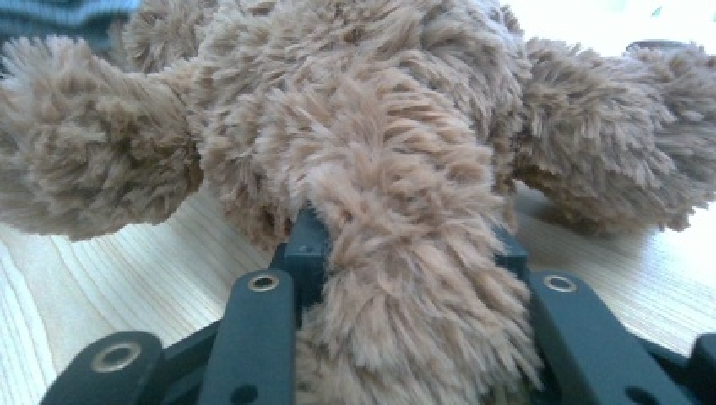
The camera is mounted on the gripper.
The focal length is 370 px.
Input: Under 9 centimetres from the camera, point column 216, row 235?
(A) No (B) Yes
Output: (A) No
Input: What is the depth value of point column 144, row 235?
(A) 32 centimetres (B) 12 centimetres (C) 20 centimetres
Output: (C) 20 centimetres
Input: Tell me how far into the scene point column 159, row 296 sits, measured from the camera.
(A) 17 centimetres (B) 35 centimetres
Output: (A) 17 centimetres
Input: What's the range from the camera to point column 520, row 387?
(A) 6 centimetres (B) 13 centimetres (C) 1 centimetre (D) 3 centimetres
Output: (A) 6 centimetres
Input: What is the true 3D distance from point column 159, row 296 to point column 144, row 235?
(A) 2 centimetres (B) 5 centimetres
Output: (B) 5 centimetres
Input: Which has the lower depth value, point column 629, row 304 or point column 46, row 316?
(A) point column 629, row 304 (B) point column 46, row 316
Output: (A) point column 629, row 304
